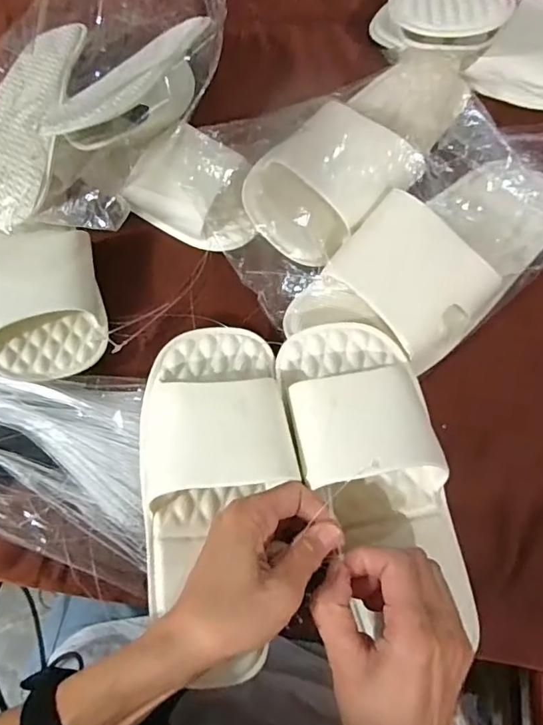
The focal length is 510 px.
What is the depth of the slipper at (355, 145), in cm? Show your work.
Edges: (263, 237), (459, 61)
Real size parallel to the image plane ≈ 23.3 cm
Apparent size = √((459 - 263)² + (237 - 61)²) = 263 px
Distance = focal length × real size / apparent size = 510 × 23.3 / 263 = 45.2 cm
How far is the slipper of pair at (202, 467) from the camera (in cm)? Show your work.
Edges: (218, 327), (218, 689)
Real size parallel to the image plane ≈ 24.6 cm
Apparent size = 689 - 327 = 362 px
Distance = focal length × real size / apparent size = 510 × 24.6 / 362 = 34.7 cm
